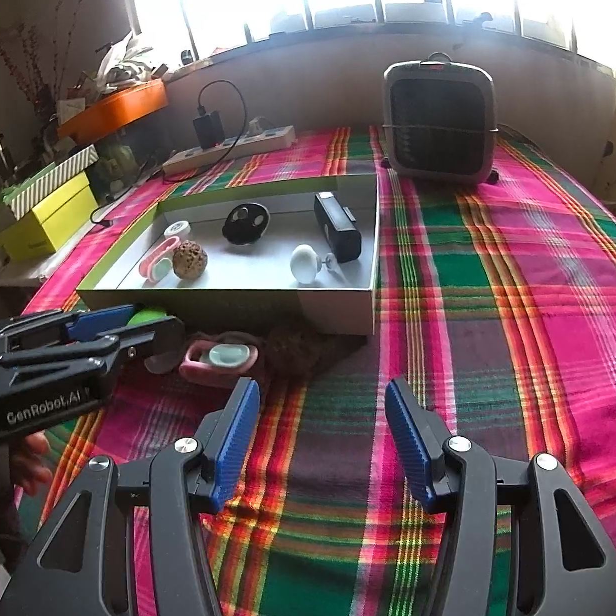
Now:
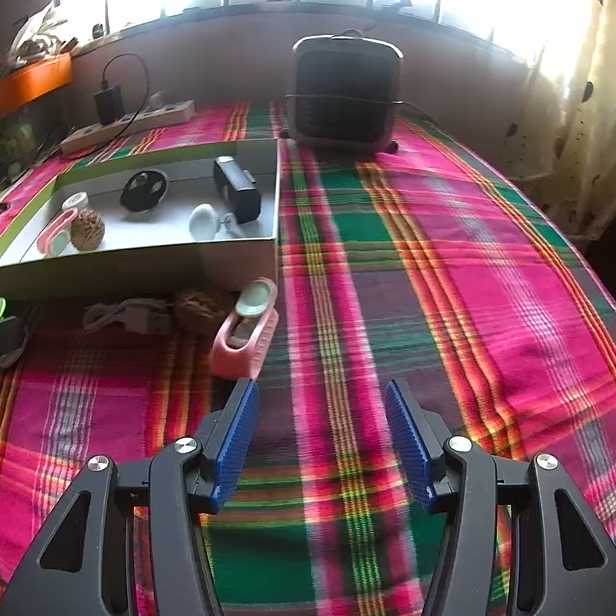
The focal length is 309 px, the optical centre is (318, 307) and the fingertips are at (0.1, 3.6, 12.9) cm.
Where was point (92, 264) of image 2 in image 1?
[193, 298]
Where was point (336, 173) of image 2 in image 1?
[437, 208]
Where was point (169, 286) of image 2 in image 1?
[268, 323]
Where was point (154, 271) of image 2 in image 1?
[255, 311]
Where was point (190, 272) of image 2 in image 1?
[289, 313]
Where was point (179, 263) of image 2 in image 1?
[279, 304]
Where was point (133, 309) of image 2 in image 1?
[232, 340]
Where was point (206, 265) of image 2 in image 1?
[306, 310]
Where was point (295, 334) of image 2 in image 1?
[386, 383]
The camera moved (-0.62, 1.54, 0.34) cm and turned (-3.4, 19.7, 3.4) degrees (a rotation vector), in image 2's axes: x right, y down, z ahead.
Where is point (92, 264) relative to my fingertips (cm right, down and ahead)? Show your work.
In image 1: (193, 298)
Lens distortion: too large to triangulate
Depth by eye ≈ 13.6 cm
Right of the camera ≈ -12.5 cm
Down from the camera ≈ -2.4 cm
From the fingertips = (right, down, depth) − fingertips = (-12.5, -2.4, 13.6) − (0.1, 3.6, 12.9) = (-12.6, -6.0, 0.7) cm
Is that point where the fingertips would close? no
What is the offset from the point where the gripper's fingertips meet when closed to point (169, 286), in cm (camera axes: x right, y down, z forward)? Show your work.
In image 1: (268, 323)
Lens distortion: too large to triangulate
Depth by eye ≈ 15.6 cm
Right of the camera ≈ -8.2 cm
Down from the camera ≈ -1.2 cm
From the fingertips = (right, down, depth) − fingertips = (-8.2, -1.2, 15.6) − (0.1, 3.6, 12.9) = (-8.3, -4.8, 2.7) cm
Is that point where the fingertips would close? no
